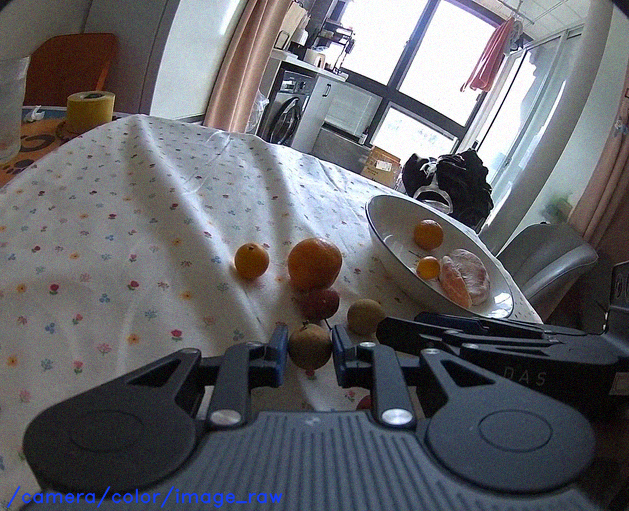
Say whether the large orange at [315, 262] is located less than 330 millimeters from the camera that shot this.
yes
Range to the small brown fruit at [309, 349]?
128 millimeters
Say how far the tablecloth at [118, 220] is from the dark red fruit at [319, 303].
170 millimeters
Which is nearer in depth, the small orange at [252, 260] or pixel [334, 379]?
pixel [334, 379]
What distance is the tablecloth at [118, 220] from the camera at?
195 millimeters
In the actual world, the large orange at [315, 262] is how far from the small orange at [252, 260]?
43 millimeters
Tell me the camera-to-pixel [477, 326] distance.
182 millimeters
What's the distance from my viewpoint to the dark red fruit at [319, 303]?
189 millimeters
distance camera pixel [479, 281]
303 millimeters
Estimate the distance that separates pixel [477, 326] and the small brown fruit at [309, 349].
131 millimeters
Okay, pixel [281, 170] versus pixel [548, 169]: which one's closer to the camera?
pixel [281, 170]
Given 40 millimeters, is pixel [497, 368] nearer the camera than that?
no
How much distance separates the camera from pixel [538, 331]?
146 millimeters
